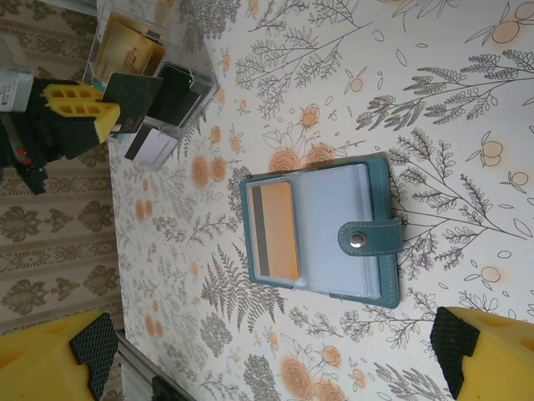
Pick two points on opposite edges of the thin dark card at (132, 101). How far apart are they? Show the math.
Physical size ≈ 5.0 cm
Edges: (106, 88), (148, 109)
Apparent size = √((148 - 106)² + (109 - 88)²) = 47 px
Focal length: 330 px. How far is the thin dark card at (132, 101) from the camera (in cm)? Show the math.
Distance = focal length × physical size / apparent size = 330 × 5.0 / 47 = 35.1 cm
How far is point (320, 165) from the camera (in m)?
0.264
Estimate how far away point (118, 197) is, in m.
0.639
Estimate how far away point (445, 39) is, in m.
0.189
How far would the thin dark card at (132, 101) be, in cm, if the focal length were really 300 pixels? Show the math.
Distance = focal length × physical size / apparent size = 300 × 5.0 / 47 = 31.9 cm
